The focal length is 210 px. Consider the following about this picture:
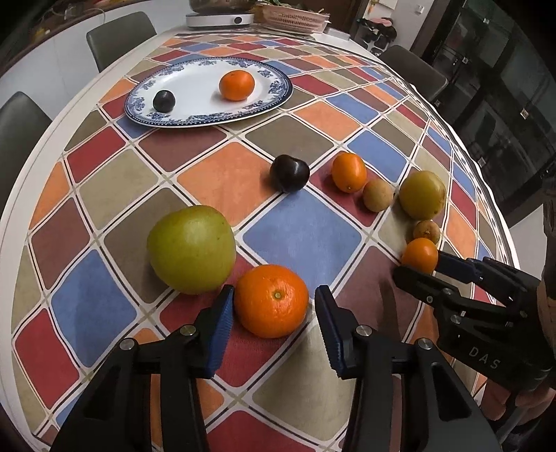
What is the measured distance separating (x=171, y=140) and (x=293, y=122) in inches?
4.99

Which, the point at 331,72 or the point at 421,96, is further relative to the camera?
the point at 421,96

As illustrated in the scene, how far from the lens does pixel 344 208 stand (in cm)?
16.7

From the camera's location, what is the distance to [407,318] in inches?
5.31

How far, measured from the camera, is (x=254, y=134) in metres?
0.19

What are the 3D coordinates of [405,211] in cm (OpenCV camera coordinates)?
(12.2, -2.3, 17.4)

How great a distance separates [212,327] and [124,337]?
0.08 m

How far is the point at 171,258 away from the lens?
8.7 cm

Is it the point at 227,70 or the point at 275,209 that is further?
the point at 227,70

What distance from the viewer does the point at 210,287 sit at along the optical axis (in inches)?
3.99

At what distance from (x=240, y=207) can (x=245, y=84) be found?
147 millimetres

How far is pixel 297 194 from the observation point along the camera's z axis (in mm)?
165

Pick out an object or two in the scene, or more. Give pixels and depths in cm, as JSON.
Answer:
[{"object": "blue-patterned white plate", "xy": [208, 118], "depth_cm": 17.4}, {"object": "round orange mandarin", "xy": [271, 300], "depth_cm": 9.4}]

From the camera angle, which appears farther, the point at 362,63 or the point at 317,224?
the point at 362,63

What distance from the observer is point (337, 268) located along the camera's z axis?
0.14m

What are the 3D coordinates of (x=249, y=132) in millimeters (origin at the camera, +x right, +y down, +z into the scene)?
(-25, -100, 188)

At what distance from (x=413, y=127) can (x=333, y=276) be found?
324mm

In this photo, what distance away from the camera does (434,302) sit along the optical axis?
0.10 m
